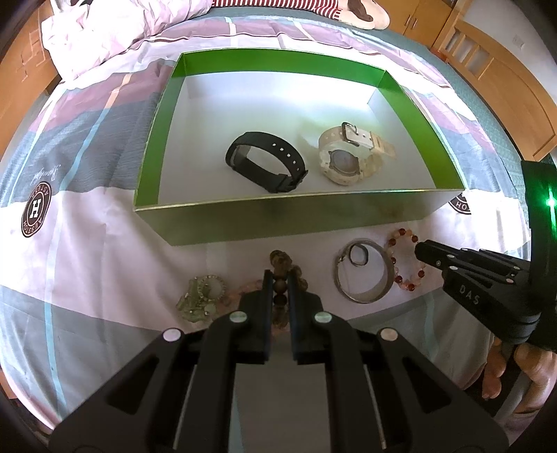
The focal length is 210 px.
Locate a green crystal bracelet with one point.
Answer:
(202,296)

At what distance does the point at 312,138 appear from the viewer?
23.4 cm

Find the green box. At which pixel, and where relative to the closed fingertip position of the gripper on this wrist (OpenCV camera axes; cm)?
[195,223], offset (-5.3, -3.4, 0.0)

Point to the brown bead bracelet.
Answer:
(284,265)

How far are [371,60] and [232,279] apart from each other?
0.569m

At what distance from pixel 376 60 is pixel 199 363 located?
0.637m

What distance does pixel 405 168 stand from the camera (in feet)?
0.777

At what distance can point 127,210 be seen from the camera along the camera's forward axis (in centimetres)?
16.7

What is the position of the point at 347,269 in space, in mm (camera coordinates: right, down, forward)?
(62, 42, 181)

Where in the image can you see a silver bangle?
(362, 275)

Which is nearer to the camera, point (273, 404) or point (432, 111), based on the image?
point (273, 404)

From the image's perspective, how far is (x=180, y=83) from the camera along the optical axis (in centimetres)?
18.5

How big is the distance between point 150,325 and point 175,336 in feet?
0.350

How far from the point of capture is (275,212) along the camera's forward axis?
0.134 metres

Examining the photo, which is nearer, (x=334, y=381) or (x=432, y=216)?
(x=334, y=381)

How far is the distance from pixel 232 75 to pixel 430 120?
38.8cm

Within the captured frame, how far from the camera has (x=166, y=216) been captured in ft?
0.373

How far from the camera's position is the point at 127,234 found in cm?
16.0

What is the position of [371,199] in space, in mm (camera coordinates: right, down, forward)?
(63, -15, 137)

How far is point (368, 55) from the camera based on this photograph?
40.0 cm

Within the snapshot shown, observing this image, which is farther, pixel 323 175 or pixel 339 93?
pixel 339 93

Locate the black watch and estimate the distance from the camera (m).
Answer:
(268, 162), 0.211 m
